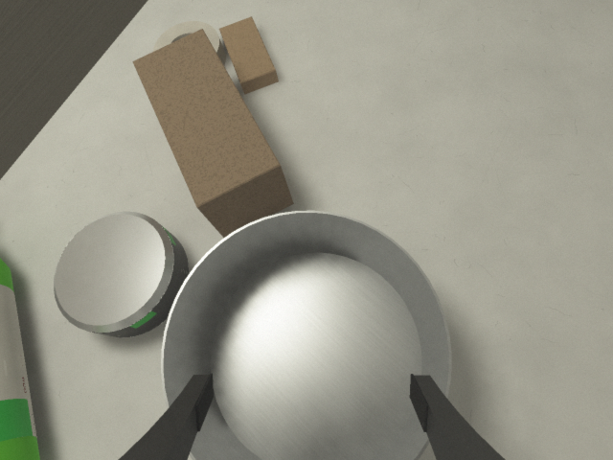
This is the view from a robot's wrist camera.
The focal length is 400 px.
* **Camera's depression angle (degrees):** 68 degrees
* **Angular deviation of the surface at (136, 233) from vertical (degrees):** 90 degrees
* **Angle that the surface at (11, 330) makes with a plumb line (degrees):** 9 degrees
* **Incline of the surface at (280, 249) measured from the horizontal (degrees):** 85 degrees
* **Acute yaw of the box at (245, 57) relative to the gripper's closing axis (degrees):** 70 degrees
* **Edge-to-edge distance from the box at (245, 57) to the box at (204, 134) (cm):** 0.9 cm
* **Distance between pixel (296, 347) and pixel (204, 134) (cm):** 15.4 cm
